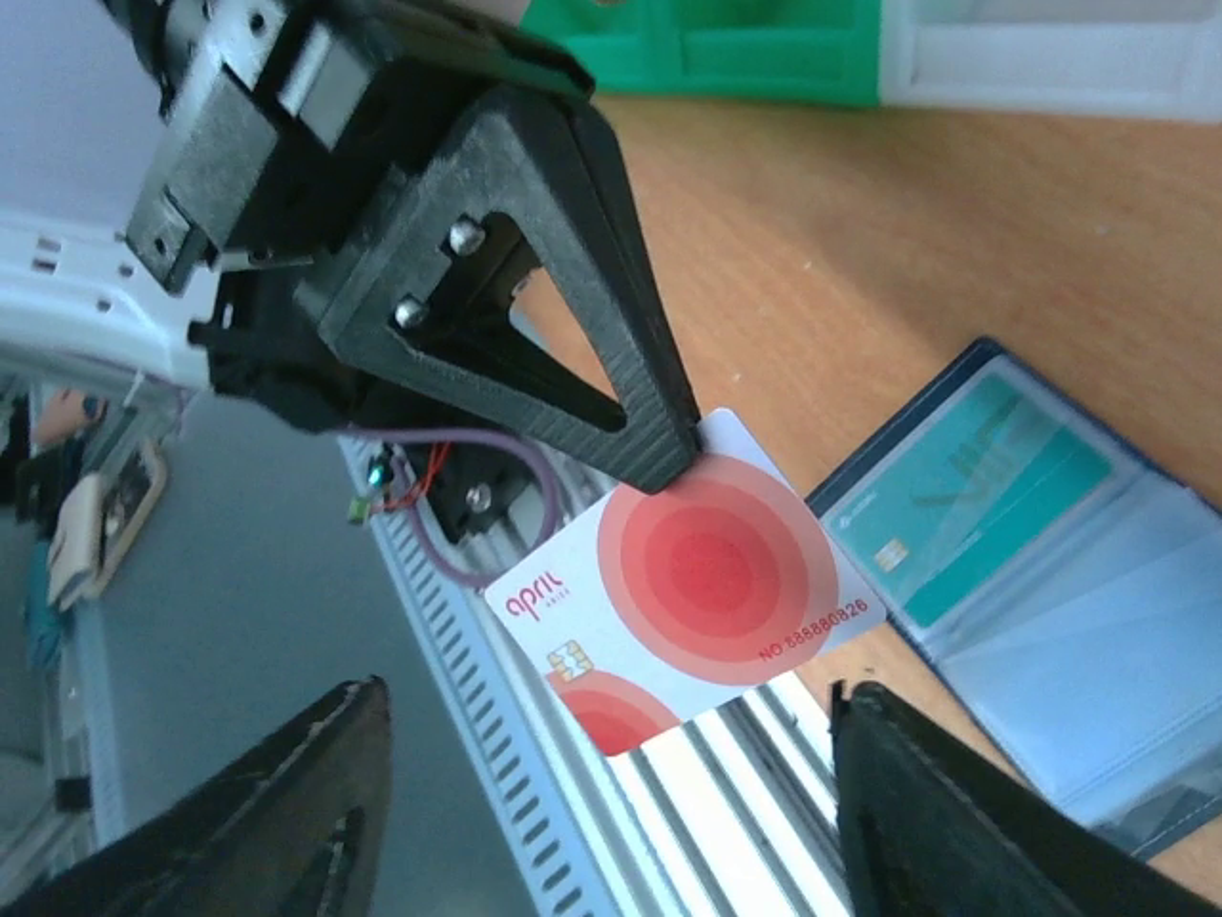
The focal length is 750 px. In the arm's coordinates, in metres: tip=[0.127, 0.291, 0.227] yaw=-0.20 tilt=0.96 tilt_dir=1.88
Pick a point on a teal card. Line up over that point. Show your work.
Teal card: at (974, 501)
Spot straight below the gripper: (967, 718)
Gap right in the picture ~ 0.015 m
Gap up in the picture ~ 0.075 m
Picture right, in the arm's axes = (cos(yaw), sin(yaw)) = (cos(-0.20), sin(-0.20)) = (0.980, -0.199)
Picture up, in the arm's axes = (-sin(yaw), cos(yaw)) = (0.199, 0.980)
Move = gap right * picture right + gap up * picture up = 0.015 * (0.980, -0.199) + 0.075 * (0.199, 0.980) = (0.030, 0.071) m
New position = tip + move = (0.127, 0.291) + (0.030, 0.071) = (0.157, 0.362) m
Distance to move = sqrt(0.030**2 + 0.071**2) = 0.077 m
Lined up before moving (within 0.02 m)? 0.077 >= 0.02, so no
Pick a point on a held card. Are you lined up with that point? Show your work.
Held card: at (686, 593)
Spot straight below the gripper: (967, 718)
Gap right in the picture ~ -0.023 m
Gap up in the picture ~ 0.026 m
Picture right, in the arm's axes = (cos(yaw), sin(yaw)) = (cos(-0.20), sin(-0.20)) = (0.980, -0.199)
Picture up, in the arm's axes = (-sin(yaw), cos(yaw)) = (0.199, 0.980)
Move = gap right * picture right + gap up * picture up = -0.023 * (0.980, -0.199) + 0.026 * (0.199, 0.980) = (-0.017, 0.030) m
New position = tip + move = (0.127, 0.291) + (-0.017, 0.030) = (0.110, 0.321) m
Distance to move = sqrt((-0.017)**2 + 0.030**2) = 0.034 m
Lined up (within 0.02 m)? 0.034 >= 0.02, so no
